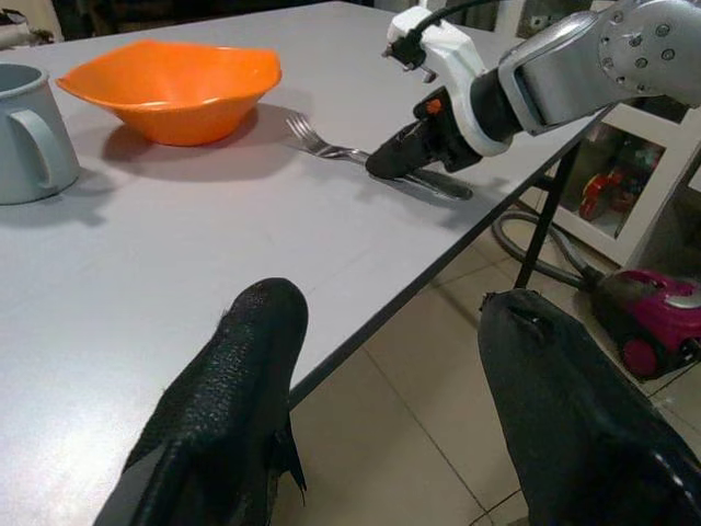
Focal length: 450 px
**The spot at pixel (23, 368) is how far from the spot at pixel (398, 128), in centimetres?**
36.8 centimetres

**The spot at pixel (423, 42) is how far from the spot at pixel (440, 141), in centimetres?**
6.9 centimetres

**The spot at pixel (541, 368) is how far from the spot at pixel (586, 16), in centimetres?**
24.5 centimetres

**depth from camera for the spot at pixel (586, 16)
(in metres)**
0.240 metres

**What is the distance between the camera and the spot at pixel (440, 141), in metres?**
0.322 metres

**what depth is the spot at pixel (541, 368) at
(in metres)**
0.072 metres

